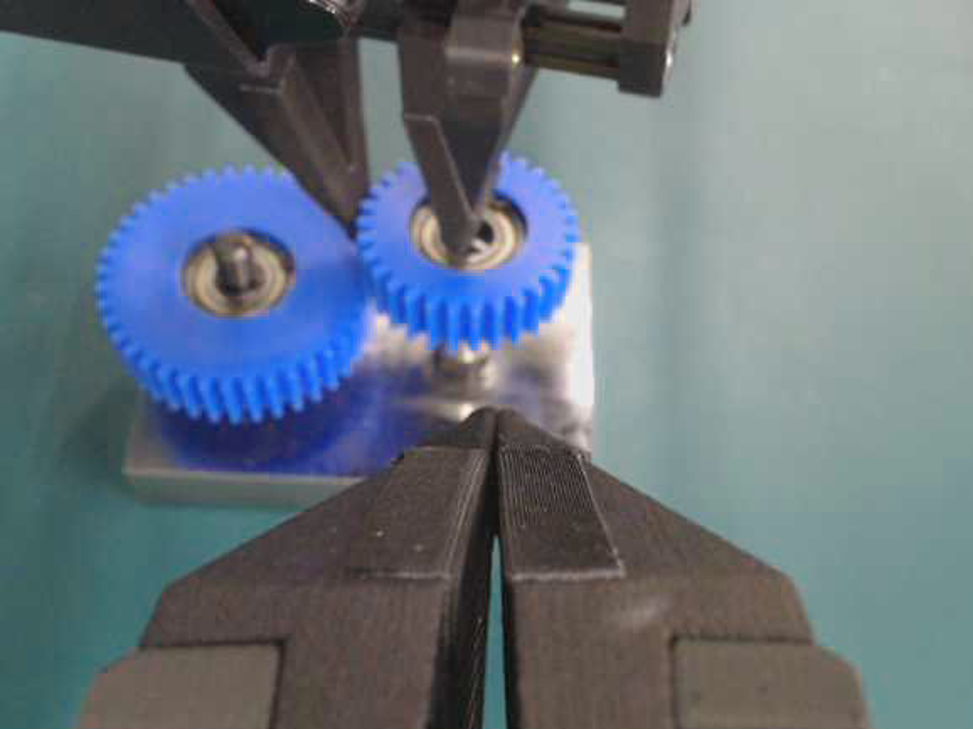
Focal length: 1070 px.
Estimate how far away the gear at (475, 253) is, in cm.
28.9
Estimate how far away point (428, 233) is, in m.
0.292
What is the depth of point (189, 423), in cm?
33.8
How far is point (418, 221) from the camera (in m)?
0.294
